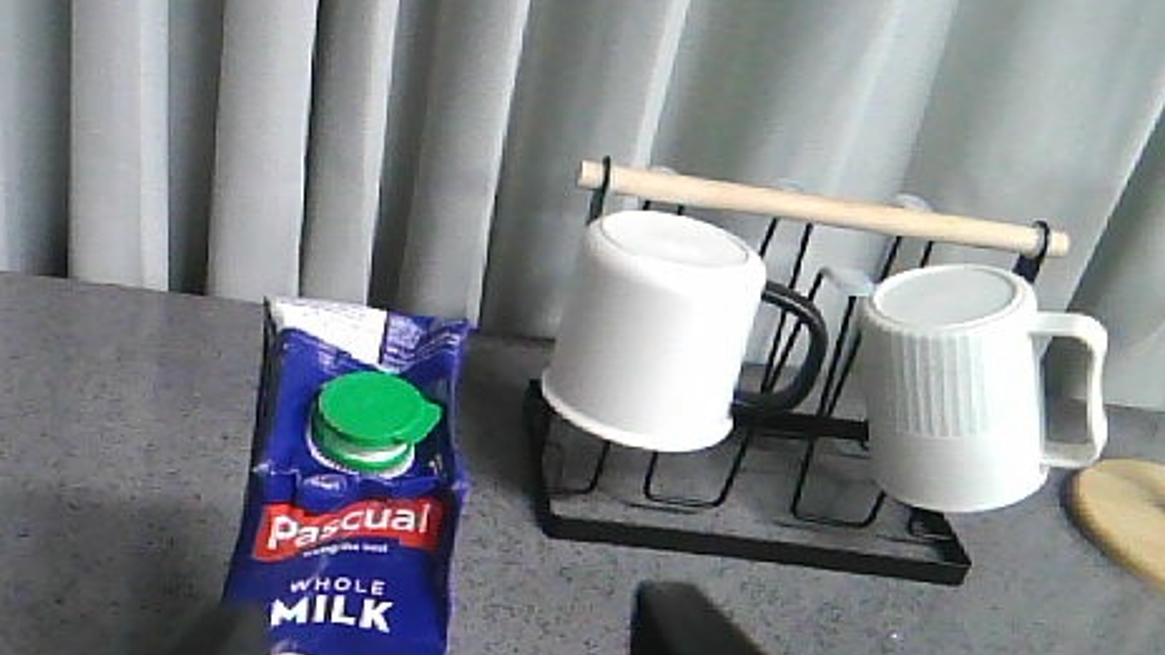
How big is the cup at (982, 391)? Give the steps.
Actual size ≈ 11.8 cm
Endpoints: (982, 267), (982, 510)
Size in pixels = 510 - 267 = 243 px
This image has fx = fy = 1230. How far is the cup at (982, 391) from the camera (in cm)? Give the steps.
Depth = focal length × actual size / size in pixels = 1230 × 11.8 / 243 = 59.7 cm
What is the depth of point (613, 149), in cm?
75.4
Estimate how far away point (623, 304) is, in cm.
55.8
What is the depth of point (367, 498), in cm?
35.3
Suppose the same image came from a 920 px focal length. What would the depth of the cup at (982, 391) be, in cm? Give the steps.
Depth = focal length × actual size / size in pixels = 920 × 11.8 / 243 = 44.7 cm
